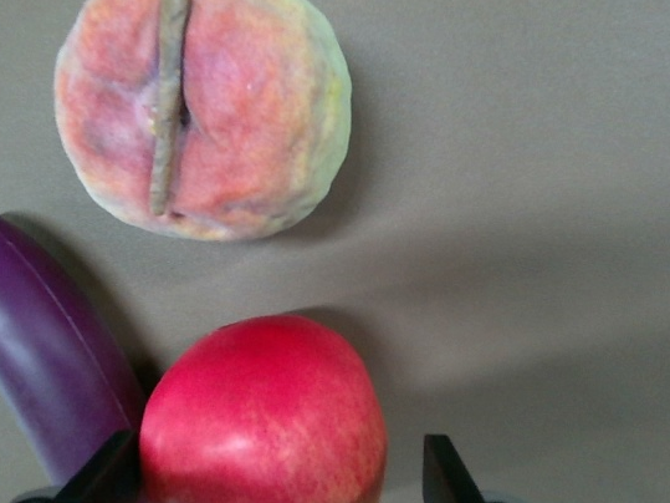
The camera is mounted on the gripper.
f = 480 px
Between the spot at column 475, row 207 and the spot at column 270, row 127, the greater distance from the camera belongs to the spot at column 475, row 207.
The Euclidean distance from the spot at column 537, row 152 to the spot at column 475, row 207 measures 2.8 cm.
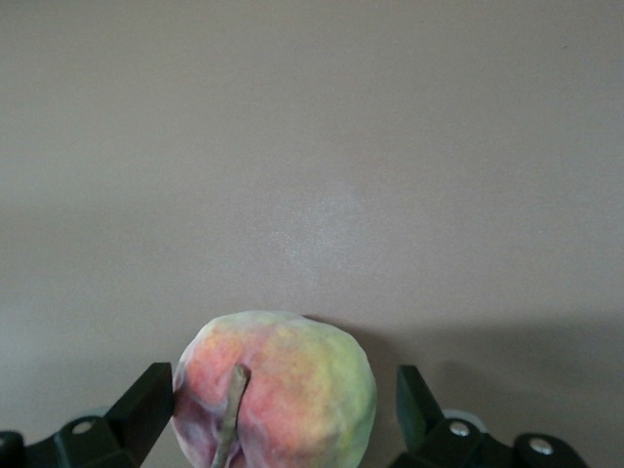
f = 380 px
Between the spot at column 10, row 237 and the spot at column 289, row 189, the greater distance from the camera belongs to the spot at column 10, row 237.
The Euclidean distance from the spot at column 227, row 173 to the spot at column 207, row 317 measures 8.5 cm.
